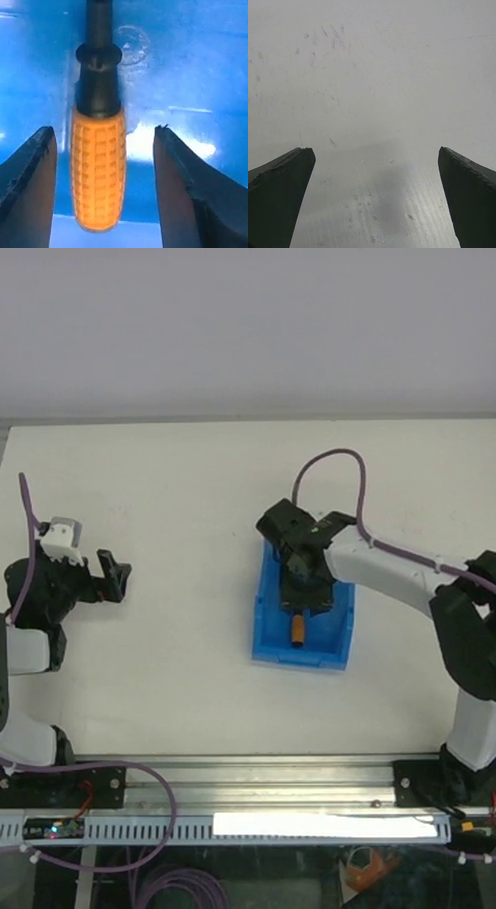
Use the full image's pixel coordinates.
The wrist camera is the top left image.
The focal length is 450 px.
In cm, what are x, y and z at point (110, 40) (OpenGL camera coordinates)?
(-0.5, 2.8, -15.1)

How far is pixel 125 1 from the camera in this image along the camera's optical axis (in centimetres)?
15.3

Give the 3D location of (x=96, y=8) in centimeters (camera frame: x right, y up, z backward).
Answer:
(-0.9, 3.8, -14.3)

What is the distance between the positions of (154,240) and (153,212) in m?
0.01

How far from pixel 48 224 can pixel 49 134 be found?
26 mm

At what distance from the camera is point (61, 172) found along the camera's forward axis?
7.82 inches

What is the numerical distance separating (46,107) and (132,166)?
0.155 ft

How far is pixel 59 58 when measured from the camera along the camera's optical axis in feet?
0.54

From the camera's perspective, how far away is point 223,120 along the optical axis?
0.18 m

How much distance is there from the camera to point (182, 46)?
163mm

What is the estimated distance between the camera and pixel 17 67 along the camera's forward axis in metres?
0.17

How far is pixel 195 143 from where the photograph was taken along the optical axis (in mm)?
190

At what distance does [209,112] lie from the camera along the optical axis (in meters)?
0.18

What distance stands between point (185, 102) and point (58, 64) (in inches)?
2.03
